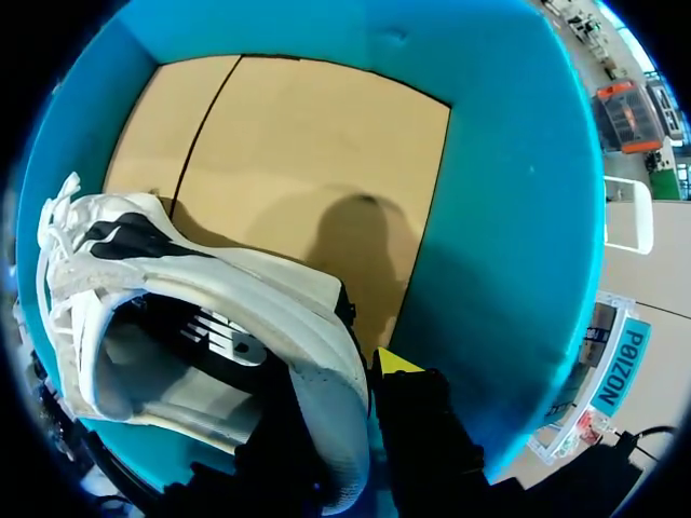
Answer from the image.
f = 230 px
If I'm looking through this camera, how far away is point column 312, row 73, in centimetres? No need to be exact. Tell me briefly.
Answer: Point column 312, row 73 sits about 14 cm away.
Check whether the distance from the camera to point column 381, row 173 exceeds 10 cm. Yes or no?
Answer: Yes.
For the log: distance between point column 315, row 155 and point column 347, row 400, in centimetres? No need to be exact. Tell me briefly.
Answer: 16 cm or so.
